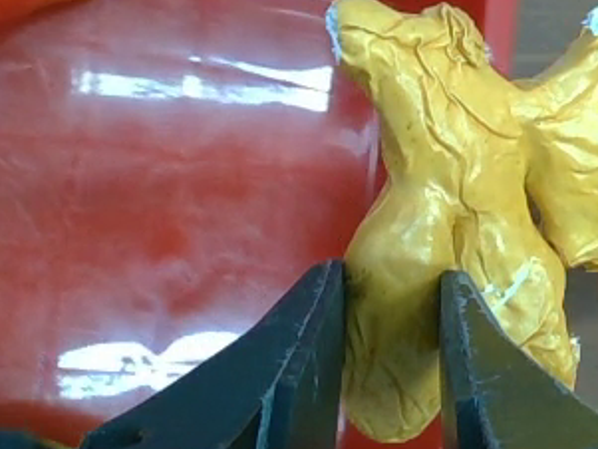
[INFO] camera-to-point column 354, row 50 distance: 5 inches
[INFO] viewer distance to point column 535, row 306: 6 inches
[INFO] depth of point column 549, row 281: 6 inches
[INFO] line length point column 579, row 368 to point column 354, row 50: 12 inches
[INFO] point column 567, row 122 observed depth: 6 inches
